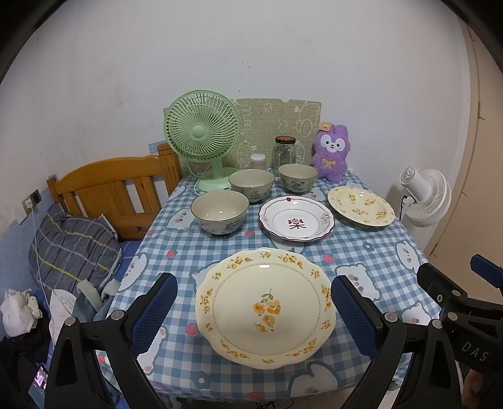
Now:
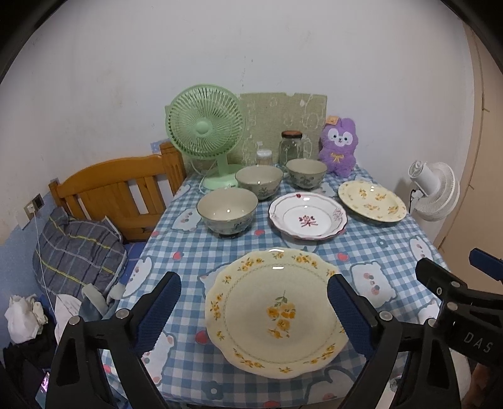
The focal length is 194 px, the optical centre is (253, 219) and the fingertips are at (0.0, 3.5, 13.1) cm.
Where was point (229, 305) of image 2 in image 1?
[218, 300]
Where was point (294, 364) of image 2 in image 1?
[277, 356]
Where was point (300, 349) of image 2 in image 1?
[283, 343]
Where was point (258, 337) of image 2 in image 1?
[244, 330]
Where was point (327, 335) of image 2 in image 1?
[310, 331]
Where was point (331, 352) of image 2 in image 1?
[312, 346]
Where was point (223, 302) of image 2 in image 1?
[213, 297]
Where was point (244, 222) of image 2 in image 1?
[235, 223]
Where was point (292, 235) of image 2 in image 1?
[280, 236]
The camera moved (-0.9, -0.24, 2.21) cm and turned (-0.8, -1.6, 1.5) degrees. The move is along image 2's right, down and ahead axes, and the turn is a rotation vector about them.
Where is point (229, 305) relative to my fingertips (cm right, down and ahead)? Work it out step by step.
Same point in image 1: (218, 300)
Lens distortion: small
Without the rotation = (218, 300) rotated by (0.8, 1.6, -1.5) degrees = (226, 297)
Shift in y = 297 - 305 = -8 px, too small to triangulate
Depth by eye: about 27.0 cm
Right of the camera: about -3.7 cm
Down from the camera: about 13.0 cm
Offset = (right, down, depth) - fingertips = (-3.7, 13.0, 27.0) - (0.0, 3.5, 13.1) = (-3.7, 9.5, 13.9) cm
Would closing now pinch that exact spot? no
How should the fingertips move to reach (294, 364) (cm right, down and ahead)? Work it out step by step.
Same point in image 1: (277, 356)
Lens distortion: too large to triangulate
Depth by eye: about 18.6 cm
Right of the camera: about 5.0 cm
Down from the camera: about 17.8 cm
Offset = (right, down, depth) - fingertips = (5.0, 17.8, 18.6) - (0.0, 3.5, 13.1) = (5.0, 14.3, 5.5) cm
Would closing now pinch that exact spot? no
